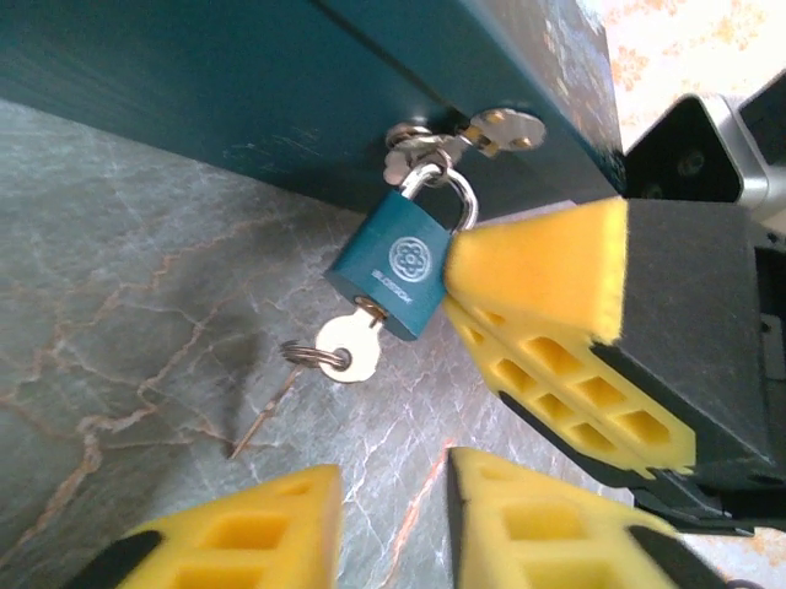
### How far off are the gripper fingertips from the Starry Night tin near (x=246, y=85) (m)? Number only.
0.077

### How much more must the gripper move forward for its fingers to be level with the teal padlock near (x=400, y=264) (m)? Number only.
0.027

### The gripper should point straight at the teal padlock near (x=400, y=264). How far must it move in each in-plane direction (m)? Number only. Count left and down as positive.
-0.001, -0.033

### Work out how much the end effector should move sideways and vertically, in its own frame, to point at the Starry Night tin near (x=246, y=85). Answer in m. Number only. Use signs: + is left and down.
0.027, -0.068

